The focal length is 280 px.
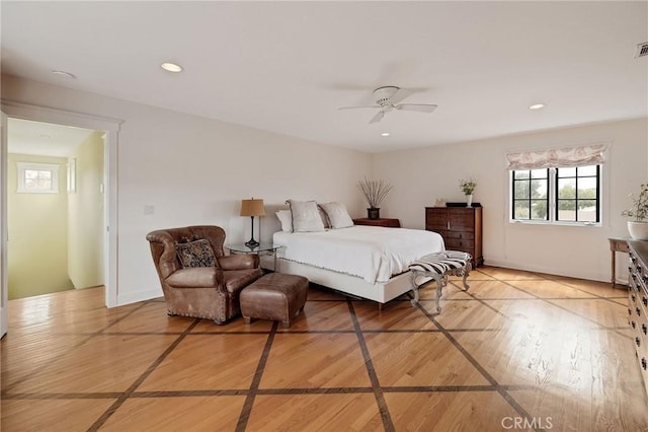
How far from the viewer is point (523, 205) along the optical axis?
520cm

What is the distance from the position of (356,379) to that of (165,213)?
3157 mm

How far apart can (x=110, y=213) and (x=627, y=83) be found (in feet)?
18.9

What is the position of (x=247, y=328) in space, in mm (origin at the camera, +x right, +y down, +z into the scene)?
(-766, 1121, 2848)

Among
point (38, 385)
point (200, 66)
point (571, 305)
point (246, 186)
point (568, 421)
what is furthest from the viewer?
point (246, 186)

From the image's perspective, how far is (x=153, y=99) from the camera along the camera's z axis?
3406 millimetres

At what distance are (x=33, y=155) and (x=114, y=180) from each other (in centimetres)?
463

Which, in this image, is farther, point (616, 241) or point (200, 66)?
point (616, 241)

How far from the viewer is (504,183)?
524cm

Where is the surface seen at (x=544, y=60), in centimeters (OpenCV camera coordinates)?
(187, -132, 242)

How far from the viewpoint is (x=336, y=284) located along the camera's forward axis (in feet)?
11.9

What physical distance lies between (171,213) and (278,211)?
1.61 m

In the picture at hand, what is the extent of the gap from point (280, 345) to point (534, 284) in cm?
393

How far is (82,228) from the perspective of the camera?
5113 mm

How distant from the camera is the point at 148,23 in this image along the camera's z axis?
1.94 metres

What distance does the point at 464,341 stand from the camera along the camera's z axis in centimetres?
257

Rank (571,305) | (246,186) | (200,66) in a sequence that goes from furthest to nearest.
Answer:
(246,186) > (571,305) > (200,66)

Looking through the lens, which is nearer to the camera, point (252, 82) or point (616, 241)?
point (252, 82)

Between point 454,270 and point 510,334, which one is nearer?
point 510,334

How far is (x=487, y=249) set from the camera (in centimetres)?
552

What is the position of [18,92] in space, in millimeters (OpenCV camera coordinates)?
(-3000, -1209, 2793)

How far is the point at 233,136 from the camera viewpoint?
14.6 feet

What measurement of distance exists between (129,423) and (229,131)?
3.75 meters
